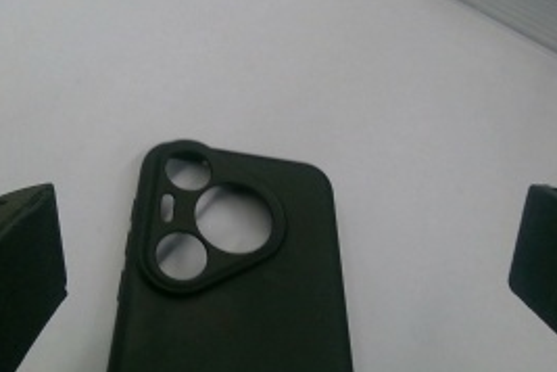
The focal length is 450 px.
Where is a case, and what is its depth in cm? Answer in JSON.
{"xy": [234, 318], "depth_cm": 14.7}
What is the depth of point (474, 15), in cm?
30.7
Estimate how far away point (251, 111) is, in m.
0.215
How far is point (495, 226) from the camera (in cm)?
20.9
